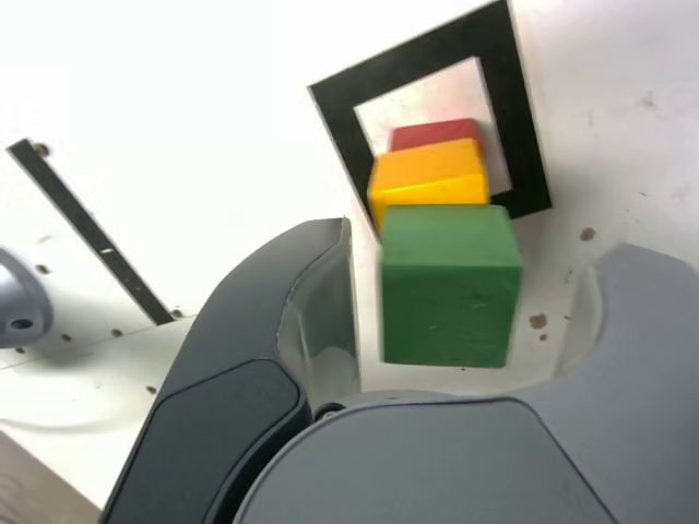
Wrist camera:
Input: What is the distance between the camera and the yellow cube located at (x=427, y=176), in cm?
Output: Roughly 15.2 cm from the viewpoint.
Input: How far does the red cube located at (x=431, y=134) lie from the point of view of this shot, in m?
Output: About 0.206 m from the camera.
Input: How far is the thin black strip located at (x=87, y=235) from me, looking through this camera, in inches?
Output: Approximately 11.3 in.
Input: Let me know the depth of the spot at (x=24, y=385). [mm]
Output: Maybe 399 mm.
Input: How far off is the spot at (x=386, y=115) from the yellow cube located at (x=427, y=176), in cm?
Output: Around 7.7 cm, point to point.
